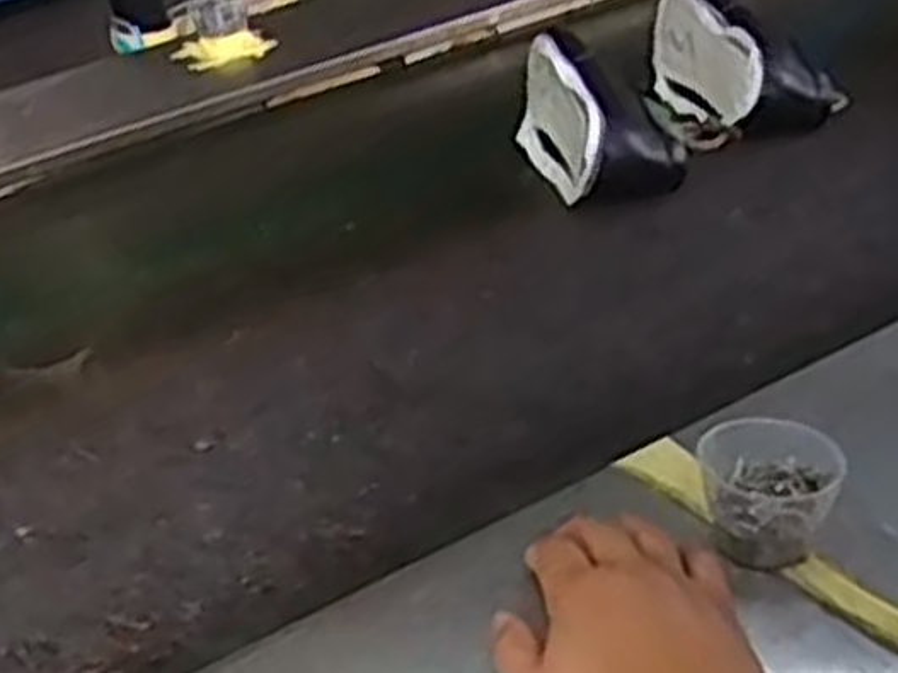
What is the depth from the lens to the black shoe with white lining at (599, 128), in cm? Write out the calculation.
Edge pixels: (532, 39), (678, 188)
True size parallel to the image plane ≈ 17.1 cm
Apparent size = √((678 - 532)² + (188 - 39)²) = 209 px
Focal length ≈ 1300 px
Depth = focal length × true size / apparent size = 1300 × 17.1 / 209 = 106.4 cm
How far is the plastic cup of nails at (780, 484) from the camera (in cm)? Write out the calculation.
Edge pixels: (698, 465), (848, 465)
True size parallel to the image plane ≈ 7.0 cm
Apparent size = 848 - 698 = 150 px
Depth = focal length × true size / apparent size = 1300 × 7.0 / 150 = 60.7 cm
